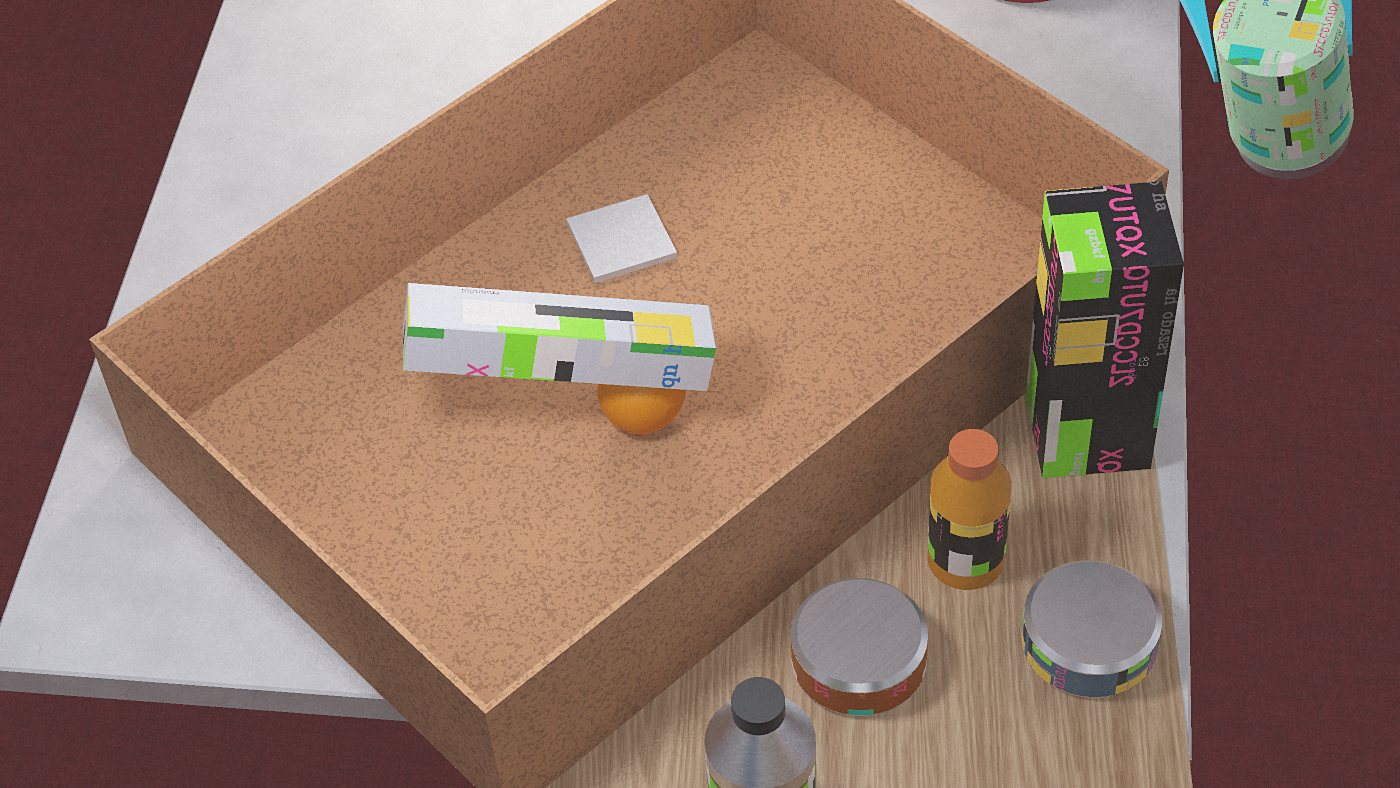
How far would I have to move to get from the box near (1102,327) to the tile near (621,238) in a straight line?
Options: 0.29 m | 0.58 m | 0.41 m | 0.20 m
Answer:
0.41 m
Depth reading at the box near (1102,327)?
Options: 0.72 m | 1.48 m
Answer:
1.48 m
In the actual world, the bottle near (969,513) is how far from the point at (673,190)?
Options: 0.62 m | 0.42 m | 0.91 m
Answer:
0.42 m
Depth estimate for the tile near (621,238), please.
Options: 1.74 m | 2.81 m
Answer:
1.74 m
